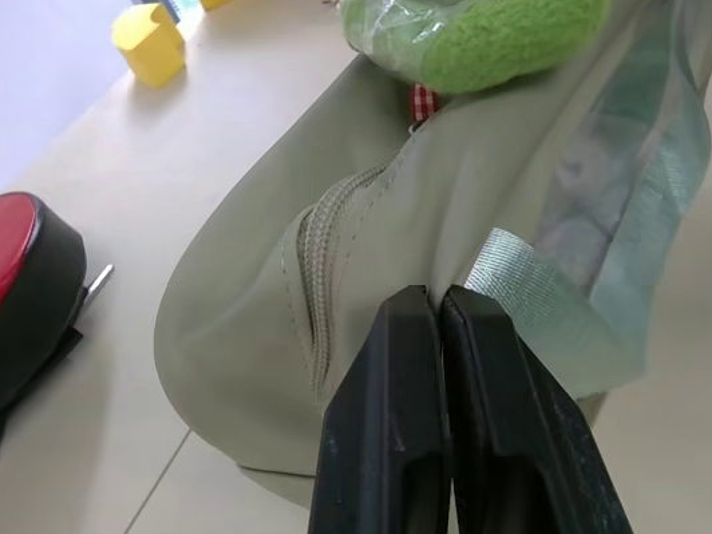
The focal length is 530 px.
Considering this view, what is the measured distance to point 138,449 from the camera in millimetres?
287

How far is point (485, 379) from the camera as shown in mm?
67

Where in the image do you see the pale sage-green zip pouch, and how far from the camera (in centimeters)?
(358,236), 11.3 centimeters

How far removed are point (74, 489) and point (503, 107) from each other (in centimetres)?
29.0

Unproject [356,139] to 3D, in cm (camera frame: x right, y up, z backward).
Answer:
(0.0, 3.5, -14.7)

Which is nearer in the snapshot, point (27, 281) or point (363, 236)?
point (363, 236)

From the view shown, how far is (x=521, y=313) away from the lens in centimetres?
11.7

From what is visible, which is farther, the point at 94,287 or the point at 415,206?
the point at 94,287

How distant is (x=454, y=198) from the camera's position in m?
0.111

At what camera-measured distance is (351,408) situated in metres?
0.067

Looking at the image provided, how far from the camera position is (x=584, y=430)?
0.063m

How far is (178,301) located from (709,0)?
204 mm

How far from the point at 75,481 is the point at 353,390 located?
0.281 meters

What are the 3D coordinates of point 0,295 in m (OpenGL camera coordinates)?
(-0.190, -0.015, -0.293)

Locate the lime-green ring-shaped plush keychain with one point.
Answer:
(493, 10)

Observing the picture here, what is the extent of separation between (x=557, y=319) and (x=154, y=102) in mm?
533

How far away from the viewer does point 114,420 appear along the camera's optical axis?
1.001 feet

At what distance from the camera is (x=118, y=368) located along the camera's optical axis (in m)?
0.331

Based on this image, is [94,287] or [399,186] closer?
[399,186]
